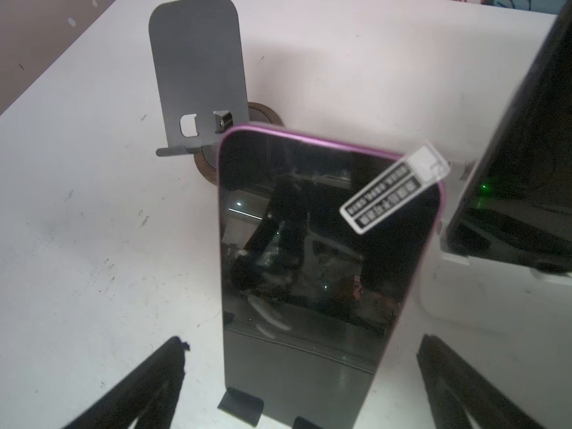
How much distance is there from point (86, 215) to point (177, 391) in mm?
232

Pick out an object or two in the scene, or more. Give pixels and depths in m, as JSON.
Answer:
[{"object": "pink-edged phone", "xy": [326, 260], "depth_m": 0.082}]

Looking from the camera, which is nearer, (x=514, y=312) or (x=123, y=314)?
(x=514, y=312)

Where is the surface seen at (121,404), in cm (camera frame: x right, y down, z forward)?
(-4.3, 4.7, 6.8)

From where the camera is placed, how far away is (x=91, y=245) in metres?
0.24

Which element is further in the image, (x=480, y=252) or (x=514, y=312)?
(x=514, y=312)

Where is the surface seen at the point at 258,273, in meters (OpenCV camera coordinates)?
(-0.010, 0.022, 0.096)

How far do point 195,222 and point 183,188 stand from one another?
0.124 ft

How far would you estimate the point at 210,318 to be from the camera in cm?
19.4

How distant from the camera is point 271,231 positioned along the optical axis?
8.6 centimetres

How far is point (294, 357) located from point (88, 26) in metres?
0.58

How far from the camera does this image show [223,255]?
99 mm

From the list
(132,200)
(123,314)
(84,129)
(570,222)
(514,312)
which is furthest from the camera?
(84,129)

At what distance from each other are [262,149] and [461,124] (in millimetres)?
225

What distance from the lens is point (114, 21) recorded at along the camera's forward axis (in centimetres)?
37.6

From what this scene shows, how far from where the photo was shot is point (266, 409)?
0.447ft

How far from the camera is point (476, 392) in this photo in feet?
0.21

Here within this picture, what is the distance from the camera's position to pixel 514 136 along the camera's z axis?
0.298 ft
